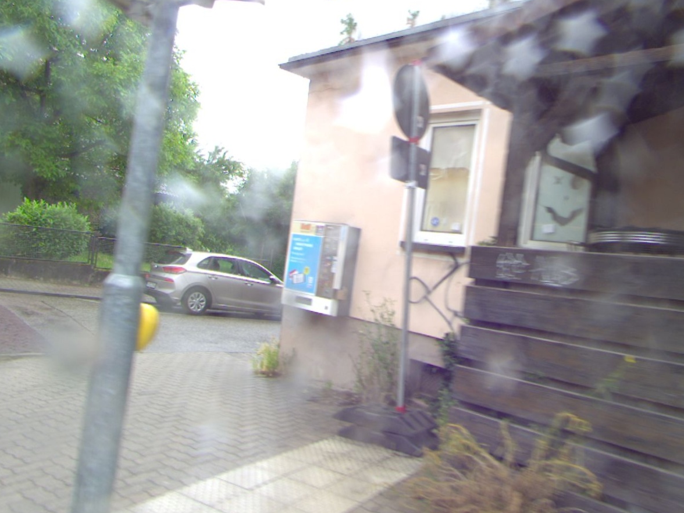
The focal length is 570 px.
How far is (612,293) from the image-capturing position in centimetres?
288

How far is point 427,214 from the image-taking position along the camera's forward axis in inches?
245

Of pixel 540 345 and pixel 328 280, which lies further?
pixel 328 280

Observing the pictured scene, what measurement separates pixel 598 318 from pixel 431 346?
3.02 meters

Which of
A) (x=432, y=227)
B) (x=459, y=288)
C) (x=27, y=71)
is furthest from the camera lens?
(x=27, y=71)

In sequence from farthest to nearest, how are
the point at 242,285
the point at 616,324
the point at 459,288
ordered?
the point at 242,285 → the point at 459,288 → the point at 616,324

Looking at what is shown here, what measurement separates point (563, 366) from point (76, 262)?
57.5ft

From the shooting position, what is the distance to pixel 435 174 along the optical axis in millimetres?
5968

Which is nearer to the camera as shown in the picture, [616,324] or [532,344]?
[616,324]

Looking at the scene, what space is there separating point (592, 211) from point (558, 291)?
174 centimetres

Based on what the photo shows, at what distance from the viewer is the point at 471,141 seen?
231 inches

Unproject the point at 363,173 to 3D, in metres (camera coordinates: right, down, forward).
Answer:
(0.27, -0.95, 6.81)

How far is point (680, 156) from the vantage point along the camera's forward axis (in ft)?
13.9

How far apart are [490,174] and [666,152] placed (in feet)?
5.32

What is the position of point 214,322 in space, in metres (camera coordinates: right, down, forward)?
(-2.77, 1.41, 12.91)

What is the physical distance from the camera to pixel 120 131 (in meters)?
21.9

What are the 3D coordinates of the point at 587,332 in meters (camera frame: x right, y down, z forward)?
(1.31, 0.39, 2.94)

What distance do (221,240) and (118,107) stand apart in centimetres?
2163

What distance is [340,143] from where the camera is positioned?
715 centimetres

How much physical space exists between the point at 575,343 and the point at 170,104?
19.7 metres

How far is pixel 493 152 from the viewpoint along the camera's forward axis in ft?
18.0

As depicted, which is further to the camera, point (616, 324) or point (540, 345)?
point (540, 345)

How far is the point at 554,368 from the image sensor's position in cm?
315
